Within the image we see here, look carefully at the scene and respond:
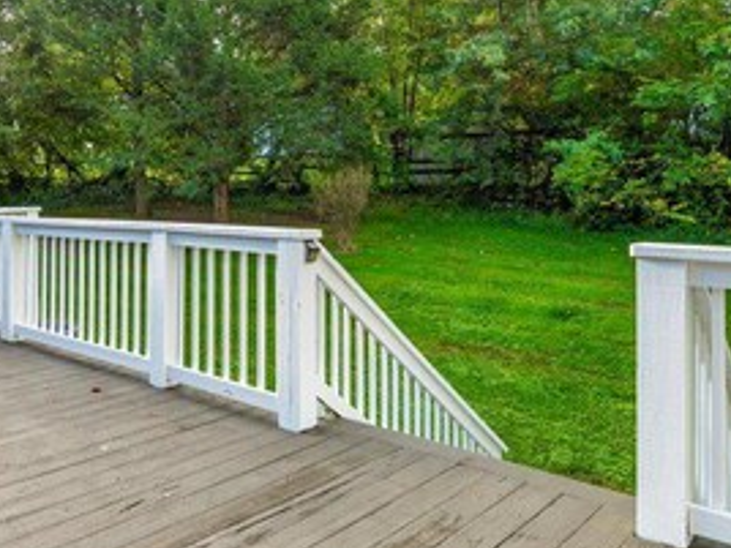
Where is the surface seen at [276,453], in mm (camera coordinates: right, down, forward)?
(-434, 805, 3286)

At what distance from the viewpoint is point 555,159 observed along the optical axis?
41.8ft

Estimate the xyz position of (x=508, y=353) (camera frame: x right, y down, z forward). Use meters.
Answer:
(1.16, 0.66, 6.88)

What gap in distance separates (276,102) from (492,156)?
13.6 ft

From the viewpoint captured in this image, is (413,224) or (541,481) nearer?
(541,481)

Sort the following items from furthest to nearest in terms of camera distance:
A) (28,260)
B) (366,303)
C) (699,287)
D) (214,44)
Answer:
1. (214,44)
2. (28,260)
3. (366,303)
4. (699,287)

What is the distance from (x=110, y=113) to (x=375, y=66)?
14.9ft

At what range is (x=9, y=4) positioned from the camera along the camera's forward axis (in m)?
13.2

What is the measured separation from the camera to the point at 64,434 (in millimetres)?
3299

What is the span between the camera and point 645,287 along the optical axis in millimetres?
2592

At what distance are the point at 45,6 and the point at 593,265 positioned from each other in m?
9.29

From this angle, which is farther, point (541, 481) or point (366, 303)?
point (366, 303)

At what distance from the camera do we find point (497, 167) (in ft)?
43.3

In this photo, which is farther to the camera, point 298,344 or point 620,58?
point 620,58

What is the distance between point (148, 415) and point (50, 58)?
1045cm

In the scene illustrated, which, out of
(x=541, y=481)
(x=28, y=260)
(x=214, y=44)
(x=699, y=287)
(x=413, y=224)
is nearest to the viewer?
(x=699, y=287)

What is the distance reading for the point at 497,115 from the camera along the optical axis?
1296 cm

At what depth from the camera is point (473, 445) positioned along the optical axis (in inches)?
193

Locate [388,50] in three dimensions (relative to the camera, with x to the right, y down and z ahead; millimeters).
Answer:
(345, -4398, 13922)

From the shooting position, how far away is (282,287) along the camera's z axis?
3.47 metres

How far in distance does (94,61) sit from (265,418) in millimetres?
9261

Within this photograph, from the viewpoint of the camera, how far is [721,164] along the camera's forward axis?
11.0 m

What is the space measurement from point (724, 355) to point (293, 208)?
10466 millimetres
